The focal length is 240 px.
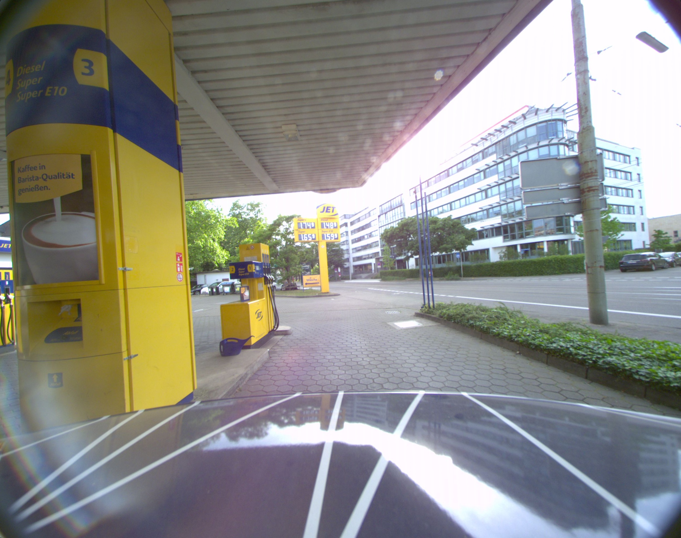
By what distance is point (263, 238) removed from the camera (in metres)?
25.7

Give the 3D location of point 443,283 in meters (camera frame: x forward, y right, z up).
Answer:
(25.95, 11.08, -1.26)

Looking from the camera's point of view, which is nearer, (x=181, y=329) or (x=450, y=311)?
(x=181, y=329)

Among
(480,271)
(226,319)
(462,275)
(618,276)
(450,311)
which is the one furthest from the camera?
(462,275)

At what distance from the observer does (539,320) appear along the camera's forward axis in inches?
296

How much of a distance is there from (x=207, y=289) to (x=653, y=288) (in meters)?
35.7

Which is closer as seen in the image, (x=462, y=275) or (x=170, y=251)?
(x=170, y=251)

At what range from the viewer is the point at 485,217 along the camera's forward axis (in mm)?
39519

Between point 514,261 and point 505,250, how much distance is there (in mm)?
11214

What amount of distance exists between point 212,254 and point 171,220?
37.1 meters

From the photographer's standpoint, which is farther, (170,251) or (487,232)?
(487,232)

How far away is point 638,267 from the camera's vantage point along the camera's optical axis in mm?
20627

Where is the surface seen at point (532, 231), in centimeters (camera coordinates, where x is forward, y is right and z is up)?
(3778, 3013, 636)

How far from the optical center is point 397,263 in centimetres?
6047

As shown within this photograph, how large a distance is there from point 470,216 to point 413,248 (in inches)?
578

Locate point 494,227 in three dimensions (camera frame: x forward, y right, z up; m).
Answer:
(36.33, 23.22, 6.74)

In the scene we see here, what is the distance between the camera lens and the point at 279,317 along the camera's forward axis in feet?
34.7

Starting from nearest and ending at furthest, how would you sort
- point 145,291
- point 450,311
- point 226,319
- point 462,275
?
point 145,291 → point 226,319 → point 450,311 → point 462,275

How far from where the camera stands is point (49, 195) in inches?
69.1

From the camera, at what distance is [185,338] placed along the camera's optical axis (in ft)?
9.11

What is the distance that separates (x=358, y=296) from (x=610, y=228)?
102 feet

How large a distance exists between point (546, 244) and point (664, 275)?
14656mm

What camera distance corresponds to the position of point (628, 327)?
20.7 ft
